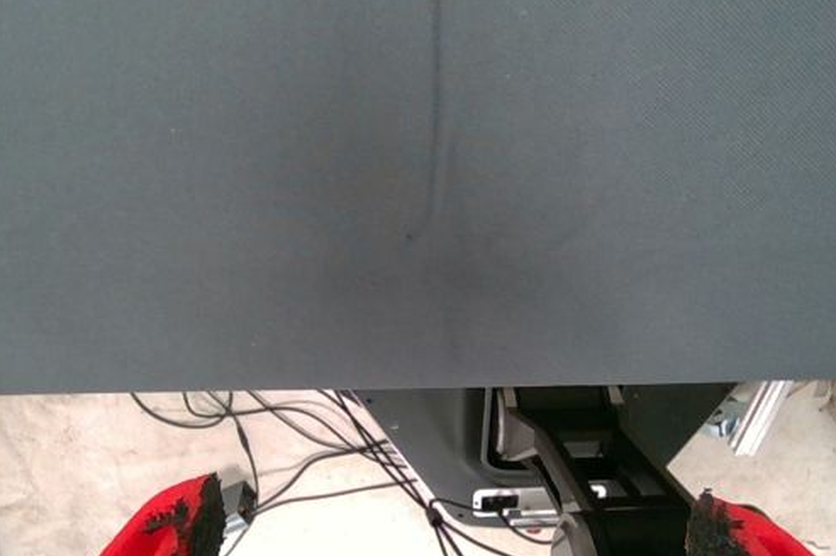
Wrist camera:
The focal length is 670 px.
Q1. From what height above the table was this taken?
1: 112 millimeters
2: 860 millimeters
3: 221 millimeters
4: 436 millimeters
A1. 3

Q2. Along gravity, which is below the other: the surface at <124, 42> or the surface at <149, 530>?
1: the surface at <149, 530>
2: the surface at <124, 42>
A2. 2

